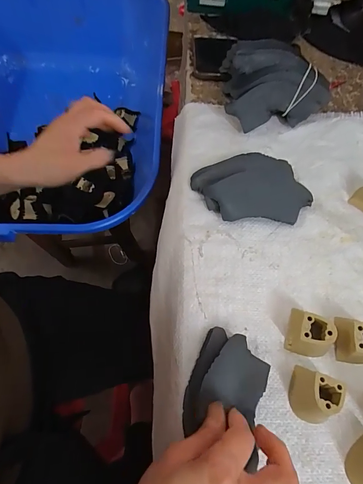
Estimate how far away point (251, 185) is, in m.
0.34
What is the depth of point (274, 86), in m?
0.37
